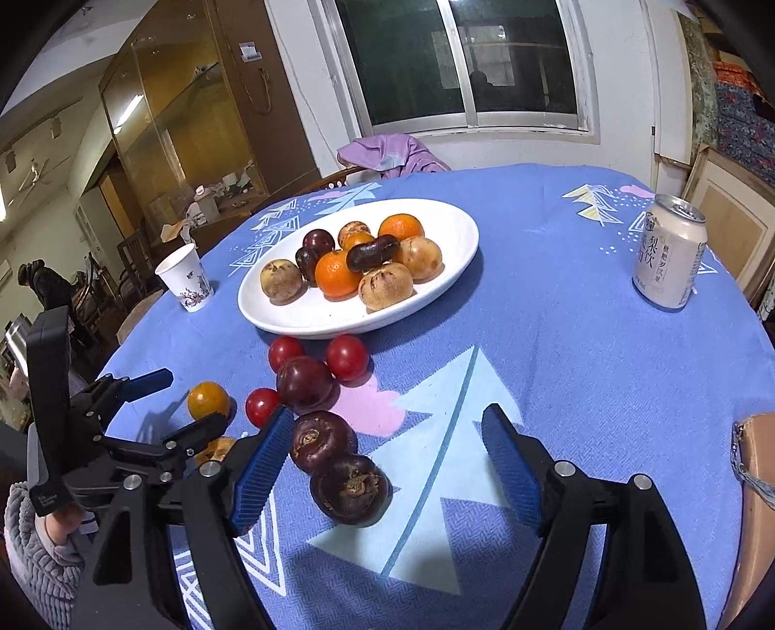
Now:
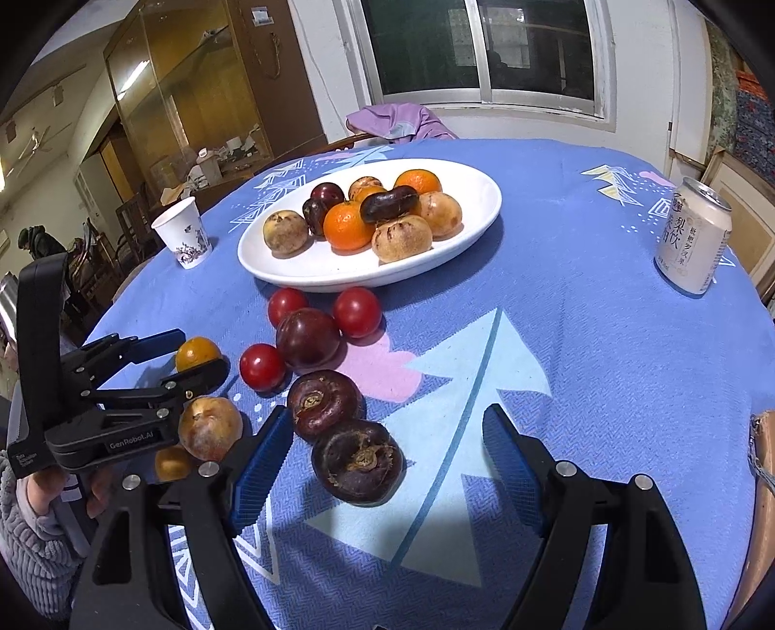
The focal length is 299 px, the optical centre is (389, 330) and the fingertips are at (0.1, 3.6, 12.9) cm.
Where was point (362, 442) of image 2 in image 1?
[351, 472]
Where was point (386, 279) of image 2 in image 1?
[372, 326]
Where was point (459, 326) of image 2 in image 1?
[439, 365]
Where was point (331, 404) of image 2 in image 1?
[326, 440]
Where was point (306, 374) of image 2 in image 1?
[304, 415]
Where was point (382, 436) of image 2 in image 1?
[369, 467]
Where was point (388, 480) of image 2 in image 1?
[375, 503]
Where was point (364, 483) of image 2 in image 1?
[354, 507]
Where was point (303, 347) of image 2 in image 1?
[300, 391]
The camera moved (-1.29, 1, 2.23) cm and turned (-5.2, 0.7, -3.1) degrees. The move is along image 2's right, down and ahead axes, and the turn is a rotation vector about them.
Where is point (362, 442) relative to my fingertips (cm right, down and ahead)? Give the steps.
Same point in image 1: (351, 472)
Lens distortion: too large to triangulate
Estimated depth: about 12.2 cm
Right of the camera: about -1.2 cm
Down from the camera: about 4.8 cm
From the fingertips = (right, down, depth) - fingertips = (-1.2, 4.8, 12.2) - (0.1, 3.6, 12.9) = (-1.3, 1.2, -0.7) cm
Is that point where the fingertips would close? yes
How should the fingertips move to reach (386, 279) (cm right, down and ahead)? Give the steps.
Same point in image 1: (372, 326)
Lens distortion: small
With the camera's turn undone = (372, 326) rotated by (5.2, -0.7, 3.1) degrees = (369, 298)
Shift in y = 298 - 279 = 19 px
Pixels from centre = 298 - 330 = -32 px
Depth = (focal length * move down - pixels from centre * move ahead) / shift = (299 * 1 - (-32) * 2.23) / 19 = (299 - (-71.36)) / 19 = 370.36 / 19 = 19.5 cm
Right of the camera = (x - centre x) * depth / focal length = (386 - 389) * 19.5 / 299 = -0.2 cm
Down from the camera = (y - centre y) * depth / focal length = (279 - 330) * 19.5 / 299 = -3.3 cm
From the fingertips = (right, down, depth) - fingertips = (-0.2, -3.3, 19.5) - (0.1, 3.6, 12.9) = (-0.3, -6.9, 6.6) cm
Is that point where the fingertips would close? no
